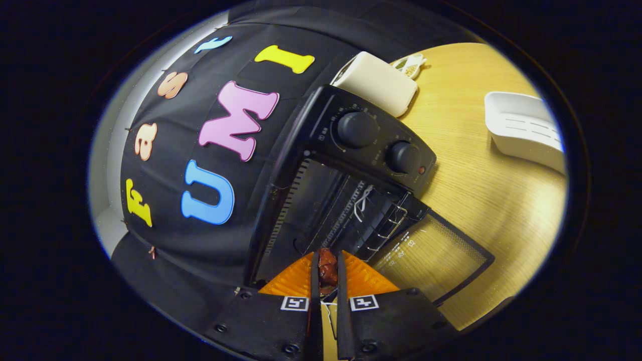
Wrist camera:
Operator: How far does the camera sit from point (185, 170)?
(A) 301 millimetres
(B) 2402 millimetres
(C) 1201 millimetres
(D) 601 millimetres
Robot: D
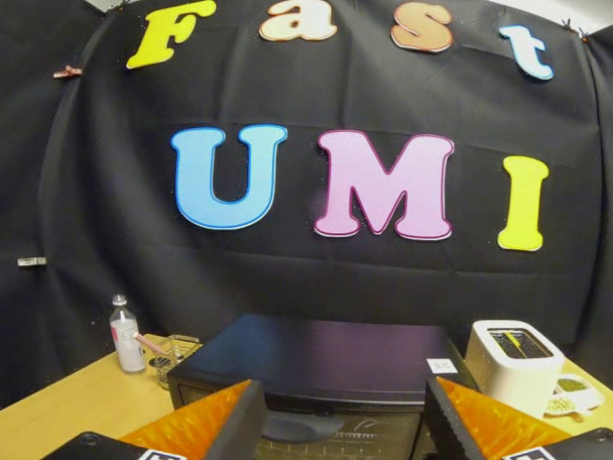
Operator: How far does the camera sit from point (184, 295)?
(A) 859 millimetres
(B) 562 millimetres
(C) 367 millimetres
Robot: A
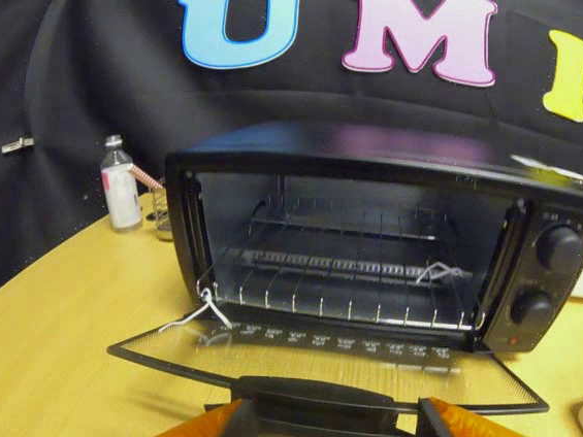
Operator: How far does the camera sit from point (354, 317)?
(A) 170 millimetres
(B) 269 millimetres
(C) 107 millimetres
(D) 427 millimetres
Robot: B
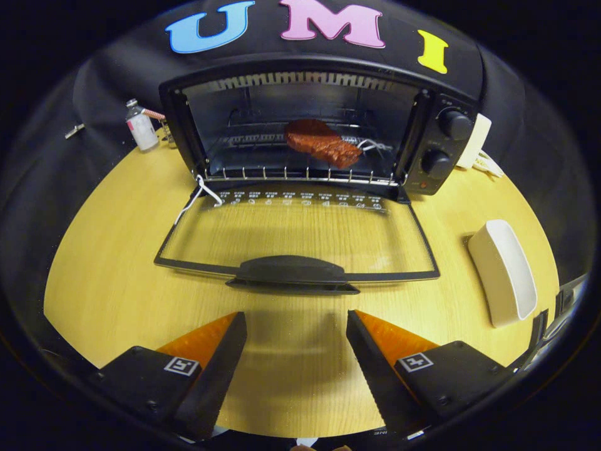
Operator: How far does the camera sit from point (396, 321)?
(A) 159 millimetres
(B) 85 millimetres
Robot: A
